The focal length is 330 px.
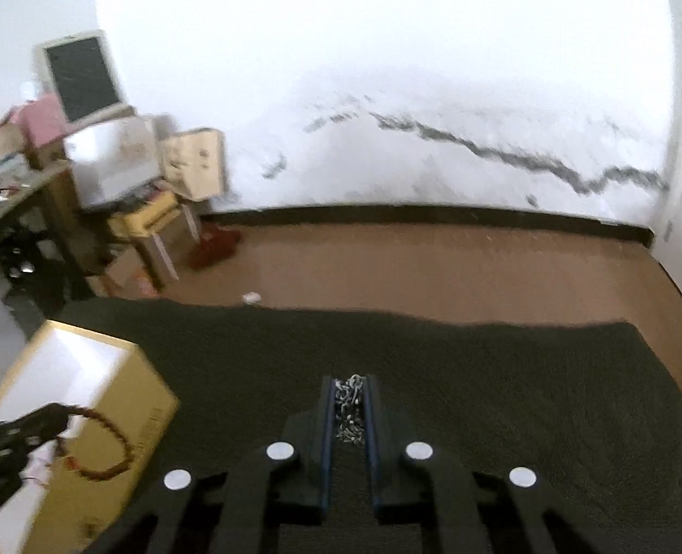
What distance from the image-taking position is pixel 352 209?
156.8cm

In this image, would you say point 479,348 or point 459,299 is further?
point 459,299

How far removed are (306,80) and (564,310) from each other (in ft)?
4.489

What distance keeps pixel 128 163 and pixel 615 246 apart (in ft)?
7.687

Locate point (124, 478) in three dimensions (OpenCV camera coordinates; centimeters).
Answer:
(-23.8, 21.0, 25.2)

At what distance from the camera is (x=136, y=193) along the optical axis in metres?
1.191

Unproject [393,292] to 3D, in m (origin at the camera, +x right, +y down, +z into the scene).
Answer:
(0.186, 0.053, 1.183)

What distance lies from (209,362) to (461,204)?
1336 mm

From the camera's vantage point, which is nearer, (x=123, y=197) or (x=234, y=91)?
(x=123, y=197)

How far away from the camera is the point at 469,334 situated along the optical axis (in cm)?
38.5

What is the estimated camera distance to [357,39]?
1106 millimetres

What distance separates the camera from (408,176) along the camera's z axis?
1.420m

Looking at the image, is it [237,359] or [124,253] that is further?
[124,253]

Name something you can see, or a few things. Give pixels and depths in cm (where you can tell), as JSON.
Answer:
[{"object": "bracelet", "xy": [102, 441]}, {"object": "silver chain", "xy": [351, 406]}, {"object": "box", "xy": [130, 427], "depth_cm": 27.5}]

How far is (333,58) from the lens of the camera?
1.175 meters

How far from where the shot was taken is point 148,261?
129.7 cm

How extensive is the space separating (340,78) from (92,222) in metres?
1.261

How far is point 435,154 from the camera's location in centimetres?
133.2
